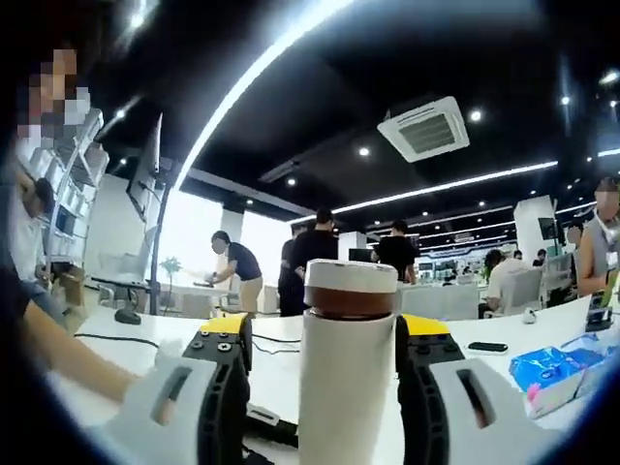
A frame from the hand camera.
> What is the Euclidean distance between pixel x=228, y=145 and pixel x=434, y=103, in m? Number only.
2.91
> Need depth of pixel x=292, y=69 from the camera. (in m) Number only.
1.63
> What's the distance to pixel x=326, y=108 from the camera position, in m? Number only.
2.19
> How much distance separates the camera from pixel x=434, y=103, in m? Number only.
1.56
